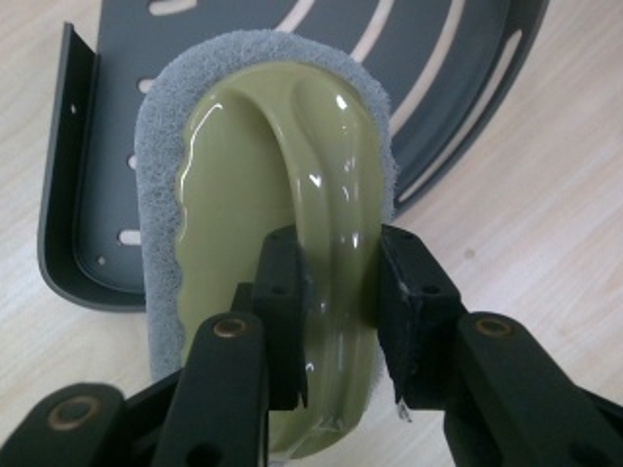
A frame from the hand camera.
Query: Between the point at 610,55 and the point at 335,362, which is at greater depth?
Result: the point at 610,55
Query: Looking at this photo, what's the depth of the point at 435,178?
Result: around 21 centimeters
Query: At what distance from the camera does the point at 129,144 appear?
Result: around 22 centimeters
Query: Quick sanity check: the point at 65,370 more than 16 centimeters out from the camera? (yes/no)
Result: yes
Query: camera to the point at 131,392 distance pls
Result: around 23 centimeters
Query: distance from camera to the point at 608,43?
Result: around 27 centimeters
